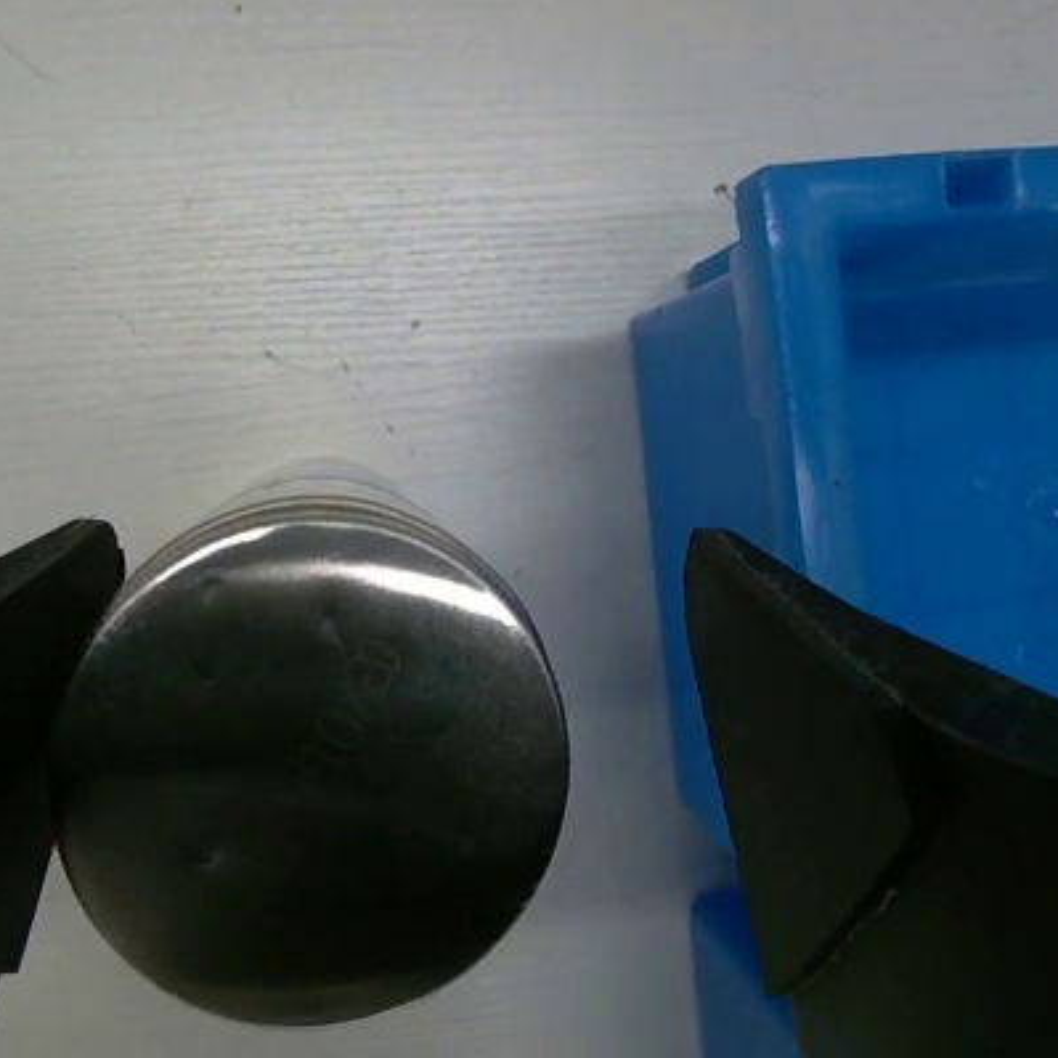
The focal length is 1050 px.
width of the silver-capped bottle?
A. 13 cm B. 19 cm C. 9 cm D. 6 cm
D.
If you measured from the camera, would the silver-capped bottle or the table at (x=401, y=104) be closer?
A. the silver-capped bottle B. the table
A.
